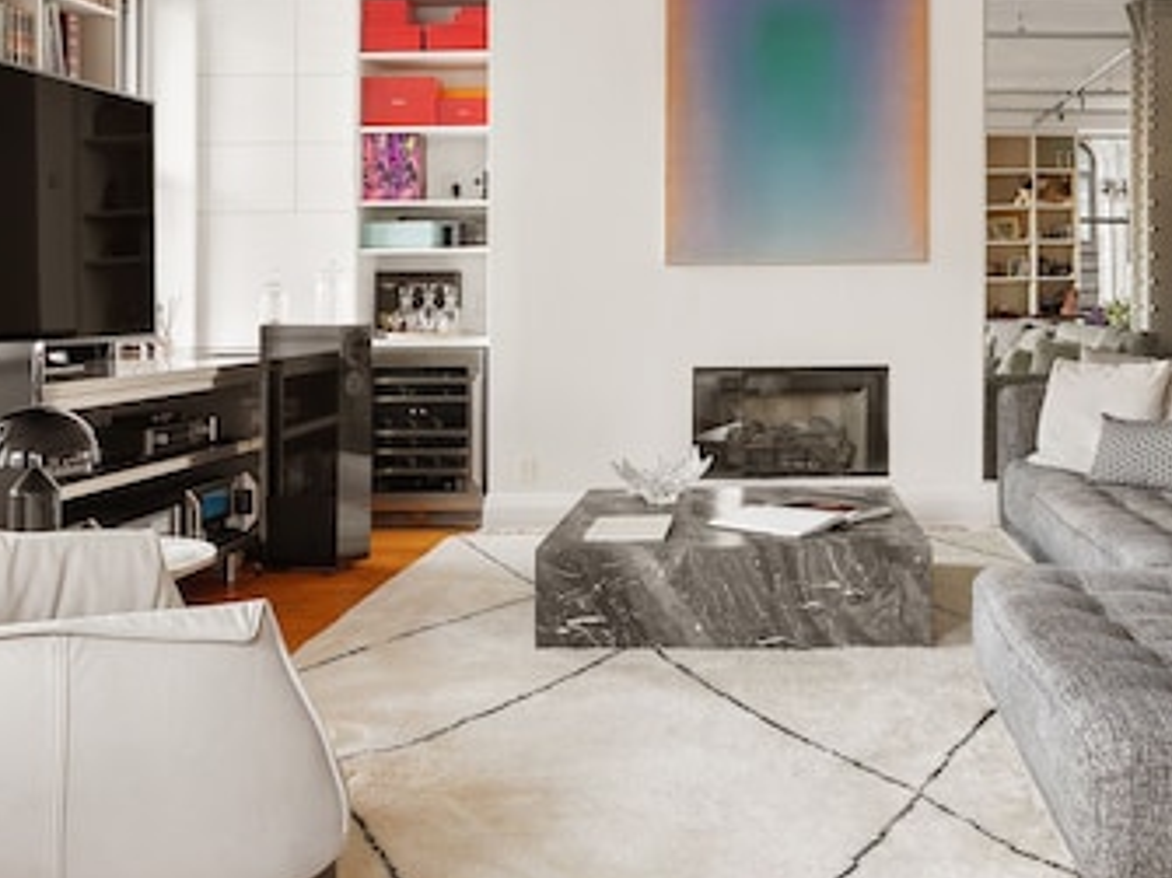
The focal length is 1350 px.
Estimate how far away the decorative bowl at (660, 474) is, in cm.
456.2
